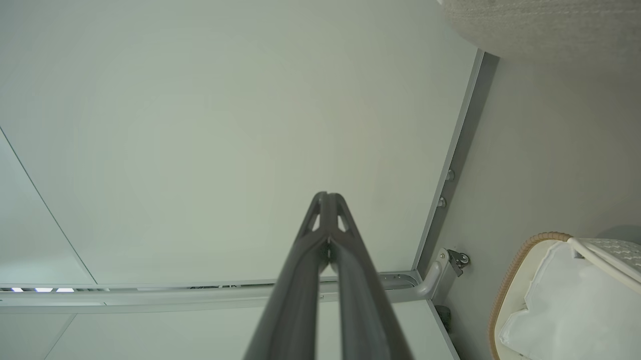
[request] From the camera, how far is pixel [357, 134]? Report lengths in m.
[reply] 0.652 m
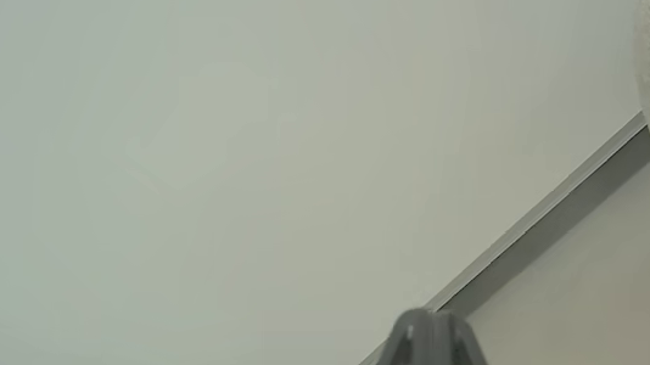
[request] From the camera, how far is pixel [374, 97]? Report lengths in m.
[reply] 0.643 m
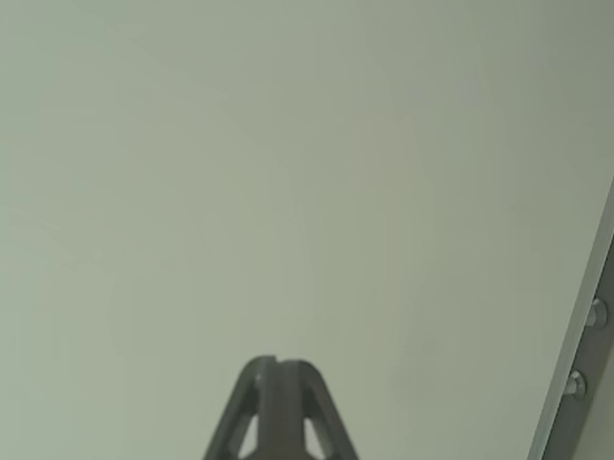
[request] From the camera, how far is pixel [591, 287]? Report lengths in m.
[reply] 0.742 m
